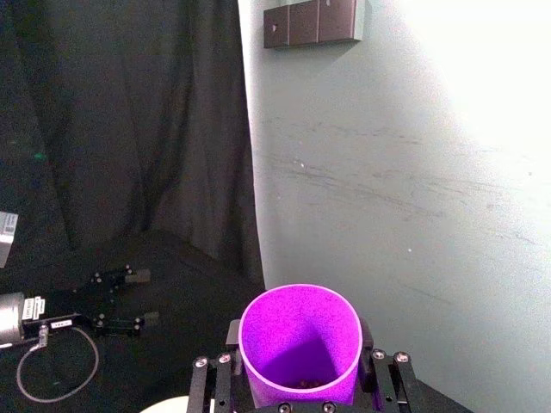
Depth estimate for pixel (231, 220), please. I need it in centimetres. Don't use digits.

one hundred centimetres

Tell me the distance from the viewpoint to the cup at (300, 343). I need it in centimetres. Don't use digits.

seventeen centimetres

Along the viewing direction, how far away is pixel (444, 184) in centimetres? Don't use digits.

sixty-six centimetres

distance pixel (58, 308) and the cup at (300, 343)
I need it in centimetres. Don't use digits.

thirty-seven centimetres

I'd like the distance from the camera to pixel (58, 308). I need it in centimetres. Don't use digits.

forty-one centimetres

